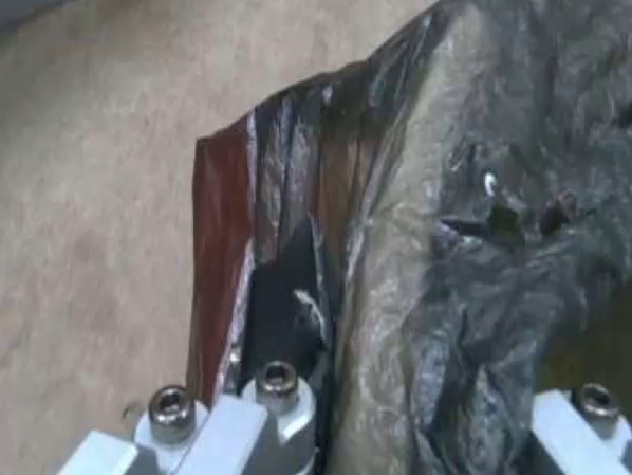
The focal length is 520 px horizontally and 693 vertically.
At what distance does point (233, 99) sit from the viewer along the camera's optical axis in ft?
1.718

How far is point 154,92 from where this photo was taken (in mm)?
503

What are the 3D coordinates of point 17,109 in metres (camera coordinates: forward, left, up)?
(0.449, 0.267, 0.086)

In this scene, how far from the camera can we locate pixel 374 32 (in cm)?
60.8

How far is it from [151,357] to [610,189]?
0.335 metres

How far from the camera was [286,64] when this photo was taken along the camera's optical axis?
564 millimetres

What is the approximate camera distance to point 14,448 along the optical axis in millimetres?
326

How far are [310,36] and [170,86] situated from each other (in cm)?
16.6

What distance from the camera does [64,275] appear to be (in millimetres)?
399

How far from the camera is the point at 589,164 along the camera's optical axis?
0.128 m

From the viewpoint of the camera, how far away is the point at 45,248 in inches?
15.92

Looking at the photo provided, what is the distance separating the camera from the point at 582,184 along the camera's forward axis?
125 mm

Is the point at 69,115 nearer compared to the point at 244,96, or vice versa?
the point at 69,115

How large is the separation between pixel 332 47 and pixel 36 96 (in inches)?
12.13

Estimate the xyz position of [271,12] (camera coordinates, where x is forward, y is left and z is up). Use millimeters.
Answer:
(592, 51, 191)

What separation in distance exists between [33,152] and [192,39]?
18.8 centimetres

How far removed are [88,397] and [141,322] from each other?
59mm

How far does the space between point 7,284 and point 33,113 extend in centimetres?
13.6

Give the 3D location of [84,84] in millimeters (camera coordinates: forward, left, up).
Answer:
(484, 221, 110)
